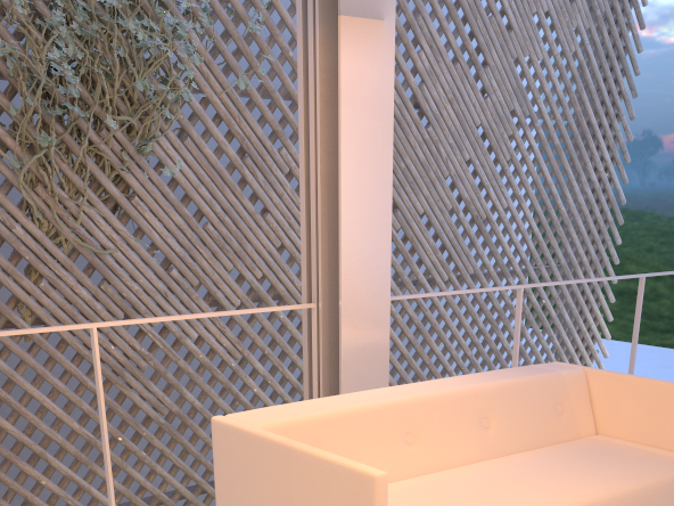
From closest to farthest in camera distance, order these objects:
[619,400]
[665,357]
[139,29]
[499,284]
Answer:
[619,400] → [139,29] → [499,284] → [665,357]

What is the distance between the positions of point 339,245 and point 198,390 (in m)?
3.38

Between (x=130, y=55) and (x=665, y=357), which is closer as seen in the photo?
(x=130, y=55)

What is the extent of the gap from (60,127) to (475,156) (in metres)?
2.21

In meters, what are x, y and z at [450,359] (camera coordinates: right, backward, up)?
(0.60, -5.13, -0.55)

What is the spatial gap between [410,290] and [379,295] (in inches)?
96.6

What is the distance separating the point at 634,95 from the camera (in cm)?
601

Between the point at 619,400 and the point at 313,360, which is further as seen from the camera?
the point at 313,360

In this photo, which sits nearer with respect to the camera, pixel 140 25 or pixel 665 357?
pixel 140 25

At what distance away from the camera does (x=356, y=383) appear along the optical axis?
2.32m

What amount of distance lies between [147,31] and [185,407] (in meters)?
2.38

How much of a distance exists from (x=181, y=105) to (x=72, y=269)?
0.78m

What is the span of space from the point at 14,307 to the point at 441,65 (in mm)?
2338

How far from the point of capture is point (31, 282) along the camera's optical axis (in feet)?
11.3

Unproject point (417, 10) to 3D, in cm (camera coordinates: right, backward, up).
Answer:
(36, -480, 99)

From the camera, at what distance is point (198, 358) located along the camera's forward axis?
3.92 m

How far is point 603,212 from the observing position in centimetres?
594

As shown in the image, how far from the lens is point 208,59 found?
3938 mm

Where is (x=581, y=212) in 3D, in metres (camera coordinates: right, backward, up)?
(1.42, -5.88, 0.21)

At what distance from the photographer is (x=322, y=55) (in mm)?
2316

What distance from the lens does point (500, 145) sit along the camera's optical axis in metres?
5.19

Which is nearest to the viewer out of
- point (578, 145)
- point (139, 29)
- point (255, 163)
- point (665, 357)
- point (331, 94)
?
point (331, 94)

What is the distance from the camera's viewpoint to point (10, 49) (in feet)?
10.8
